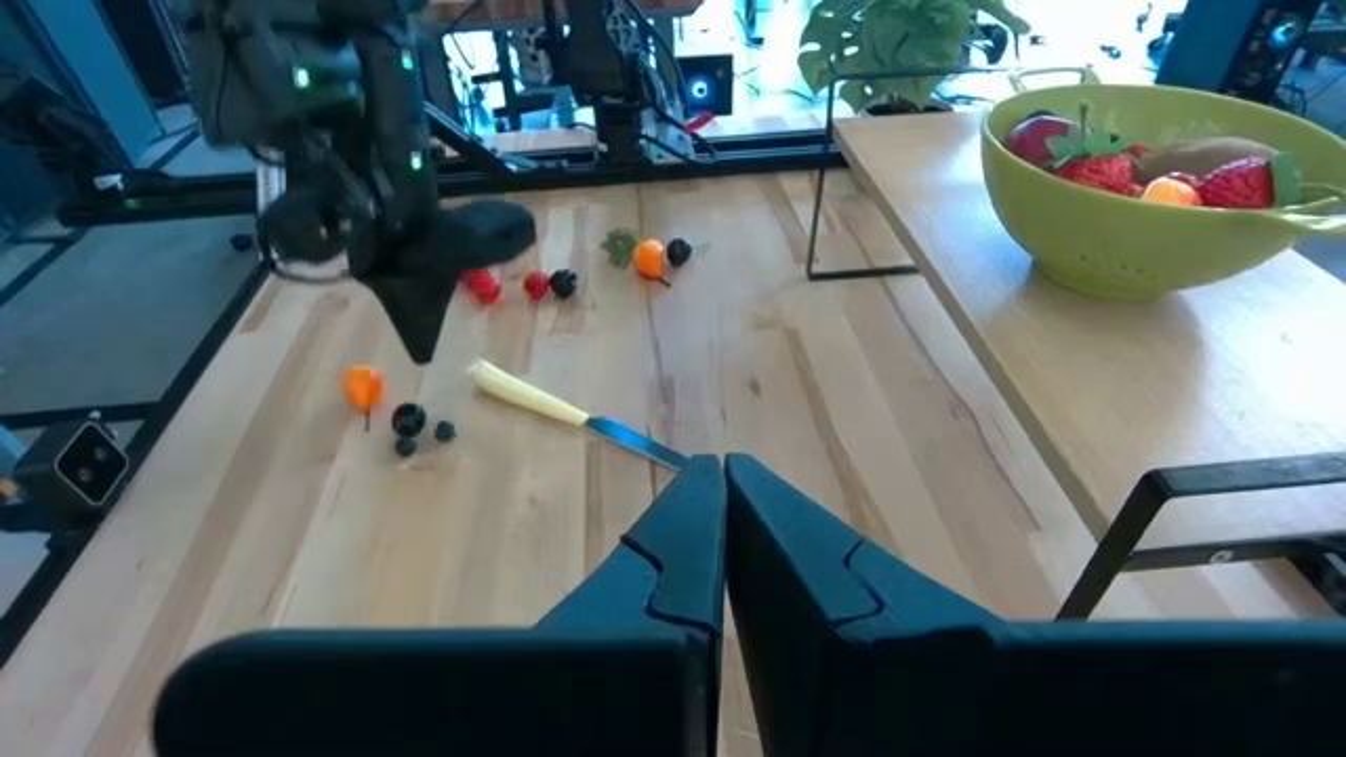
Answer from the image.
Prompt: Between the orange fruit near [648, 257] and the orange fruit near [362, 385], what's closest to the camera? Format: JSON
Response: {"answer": "orange fruit near [362, 385]"}

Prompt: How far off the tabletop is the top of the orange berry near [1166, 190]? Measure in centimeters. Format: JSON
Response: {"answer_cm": 21.5}

